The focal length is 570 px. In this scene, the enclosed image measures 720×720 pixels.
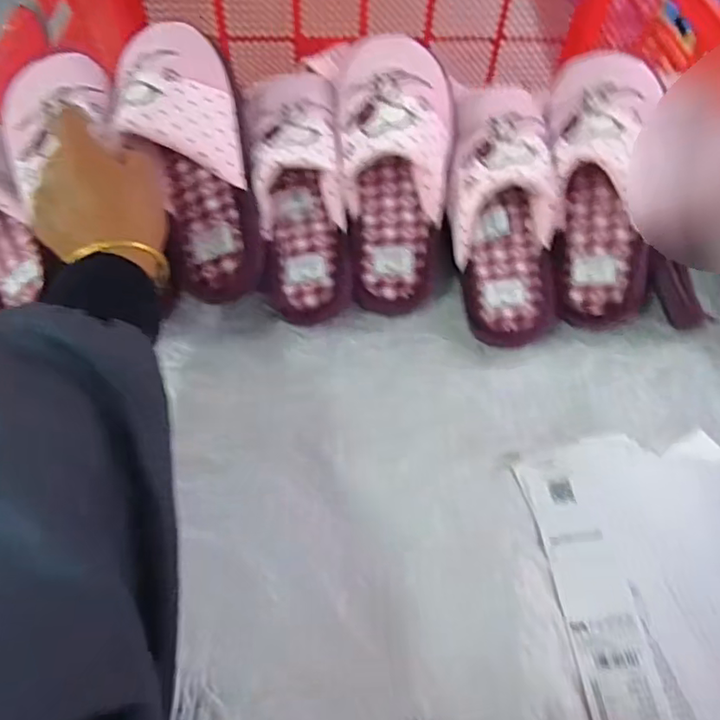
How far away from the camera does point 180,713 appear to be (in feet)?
1.094

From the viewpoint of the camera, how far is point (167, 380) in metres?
0.456

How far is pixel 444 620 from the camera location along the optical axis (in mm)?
368

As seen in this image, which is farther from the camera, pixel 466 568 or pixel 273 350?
pixel 273 350

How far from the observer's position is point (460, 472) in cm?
42.8

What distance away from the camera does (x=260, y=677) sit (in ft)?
1.134

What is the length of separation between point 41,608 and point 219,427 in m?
0.245

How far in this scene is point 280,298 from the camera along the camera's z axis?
476 millimetres

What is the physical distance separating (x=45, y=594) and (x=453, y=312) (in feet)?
1.265

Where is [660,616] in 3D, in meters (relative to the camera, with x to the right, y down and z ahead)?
(0.191, 0.163, 0.360)

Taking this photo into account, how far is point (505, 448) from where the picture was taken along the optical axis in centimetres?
44.0

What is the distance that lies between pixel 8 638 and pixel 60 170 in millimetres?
293

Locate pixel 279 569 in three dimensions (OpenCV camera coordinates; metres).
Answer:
(-0.054, 0.142, 0.385)

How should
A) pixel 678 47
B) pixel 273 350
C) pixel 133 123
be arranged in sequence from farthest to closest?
1. pixel 678 47
2. pixel 273 350
3. pixel 133 123

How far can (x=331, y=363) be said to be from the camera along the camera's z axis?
48.3cm

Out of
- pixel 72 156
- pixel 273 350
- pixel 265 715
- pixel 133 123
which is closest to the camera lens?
pixel 265 715

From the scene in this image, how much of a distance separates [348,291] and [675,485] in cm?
29.5

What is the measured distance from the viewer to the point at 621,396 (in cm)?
47.1

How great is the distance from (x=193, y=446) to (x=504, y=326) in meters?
0.273

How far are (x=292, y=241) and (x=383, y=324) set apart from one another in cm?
10.8

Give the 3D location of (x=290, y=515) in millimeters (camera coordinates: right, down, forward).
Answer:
(-50, 111, 406)

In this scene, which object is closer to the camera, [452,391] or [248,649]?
[248,649]

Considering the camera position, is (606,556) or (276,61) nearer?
(606,556)
